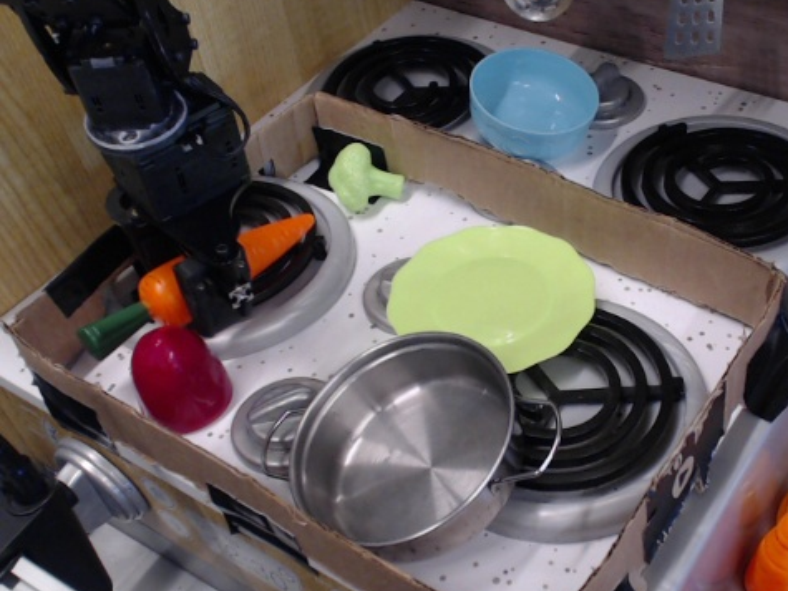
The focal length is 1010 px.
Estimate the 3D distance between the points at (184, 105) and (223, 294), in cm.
8.0
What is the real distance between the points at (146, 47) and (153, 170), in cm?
5.2
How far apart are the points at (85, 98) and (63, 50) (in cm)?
2.0
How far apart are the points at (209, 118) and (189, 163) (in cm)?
2.1
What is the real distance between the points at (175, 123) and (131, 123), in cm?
1.6
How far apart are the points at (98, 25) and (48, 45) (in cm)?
2.4
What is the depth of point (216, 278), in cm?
43.3
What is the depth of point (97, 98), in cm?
38.1
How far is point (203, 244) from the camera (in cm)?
42.1
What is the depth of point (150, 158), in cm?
40.2
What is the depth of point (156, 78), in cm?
38.5
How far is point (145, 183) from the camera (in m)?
0.408
